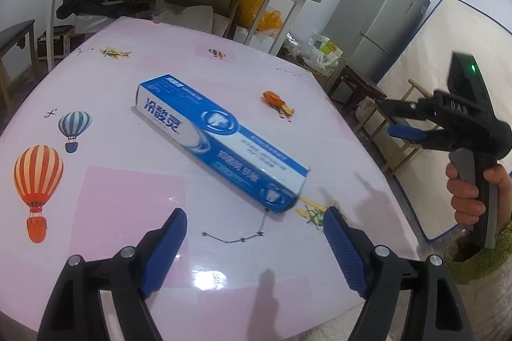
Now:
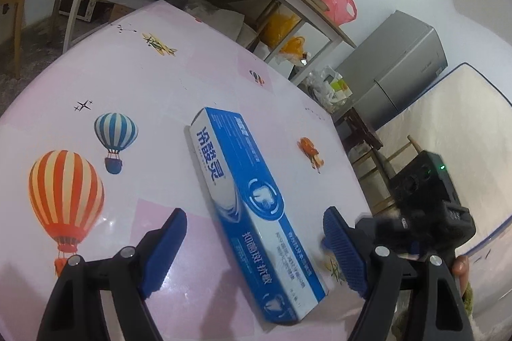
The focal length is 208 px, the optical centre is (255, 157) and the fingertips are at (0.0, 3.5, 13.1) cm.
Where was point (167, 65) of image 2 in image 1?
[121, 66]
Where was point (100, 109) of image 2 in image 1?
[63, 112]
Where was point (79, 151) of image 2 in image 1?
[47, 143]
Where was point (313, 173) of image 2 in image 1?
[282, 122]
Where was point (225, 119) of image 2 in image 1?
[160, 84]
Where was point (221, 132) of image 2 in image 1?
[162, 94]
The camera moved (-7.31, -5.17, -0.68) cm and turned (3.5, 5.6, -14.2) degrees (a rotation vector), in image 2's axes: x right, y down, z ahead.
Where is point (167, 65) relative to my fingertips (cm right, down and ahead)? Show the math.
Match in image 1: (121, 66)
Lens distortion: too large to triangulate
Estimated depth ~ 24.8 cm
Right of the camera ~ -12.2 cm
Down from the camera ~ -12.7 cm
Offset = (right, down, depth) - fingertips = (-12.2, -12.7, 24.8) - (0.0, 3.5, 13.1) = (-12.2, -16.2, 11.7) cm
If I closed now, would that point be between the fingertips? no
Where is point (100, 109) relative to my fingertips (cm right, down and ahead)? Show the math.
Match in image 1: (63, 112)
Lens distortion: too large to triangulate
Estimated depth ~ 14.3 cm
Right of the camera ~ -13.8 cm
Down from the camera ~ -4.3 cm
Offset = (right, down, depth) - fingertips = (-13.8, -4.3, 14.3) - (0.0, 3.5, 13.1) = (-13.8, -7.8, 1.2) cm
If I closed now, would that point be between the fingertips? no
